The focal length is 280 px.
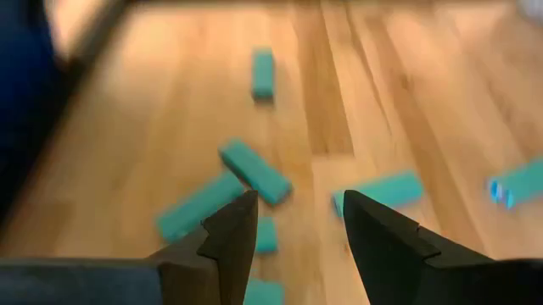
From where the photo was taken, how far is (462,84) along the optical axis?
1.059 ft

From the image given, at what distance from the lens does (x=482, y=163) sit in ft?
0.855

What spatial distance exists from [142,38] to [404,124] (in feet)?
1.182

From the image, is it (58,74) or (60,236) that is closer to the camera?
(60,236)

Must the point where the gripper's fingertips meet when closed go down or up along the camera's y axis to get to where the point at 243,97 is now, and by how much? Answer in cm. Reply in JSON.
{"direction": "up", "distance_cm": 8.6}

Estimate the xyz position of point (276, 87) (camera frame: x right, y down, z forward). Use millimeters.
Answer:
(3, -79, 323)

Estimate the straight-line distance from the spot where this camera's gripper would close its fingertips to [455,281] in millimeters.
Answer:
64

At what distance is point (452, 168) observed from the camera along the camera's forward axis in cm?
25.8

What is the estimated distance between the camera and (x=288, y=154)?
0.880 ft

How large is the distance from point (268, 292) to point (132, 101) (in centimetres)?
25.5

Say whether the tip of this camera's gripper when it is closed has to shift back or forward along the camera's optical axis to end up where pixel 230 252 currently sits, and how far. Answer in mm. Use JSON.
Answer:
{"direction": "back", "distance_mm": 43}

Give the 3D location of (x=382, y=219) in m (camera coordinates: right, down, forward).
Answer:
(0.031, 0.018, 0.078)

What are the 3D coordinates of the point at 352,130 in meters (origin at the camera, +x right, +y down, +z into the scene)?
(0.082, -0.026, 0.285)

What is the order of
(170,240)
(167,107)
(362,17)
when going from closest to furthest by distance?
(170,240), (167,107), (362,17)

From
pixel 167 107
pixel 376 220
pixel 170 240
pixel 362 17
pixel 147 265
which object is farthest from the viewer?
pixel 362 17

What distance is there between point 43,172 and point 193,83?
176 millimetres

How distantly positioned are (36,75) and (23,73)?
0.018m

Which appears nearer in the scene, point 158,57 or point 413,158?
point 413,158

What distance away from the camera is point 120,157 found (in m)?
0.270

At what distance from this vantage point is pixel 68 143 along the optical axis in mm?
280

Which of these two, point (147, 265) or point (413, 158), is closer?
point (147, 265)

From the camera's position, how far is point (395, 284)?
0.227 feet

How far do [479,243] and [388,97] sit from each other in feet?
0.554

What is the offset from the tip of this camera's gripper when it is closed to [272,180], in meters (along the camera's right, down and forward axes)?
(-0.011, 0.003, 0.131)

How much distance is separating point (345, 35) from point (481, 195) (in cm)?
26.1

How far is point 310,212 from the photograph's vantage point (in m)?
0.235

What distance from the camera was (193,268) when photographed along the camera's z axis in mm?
44
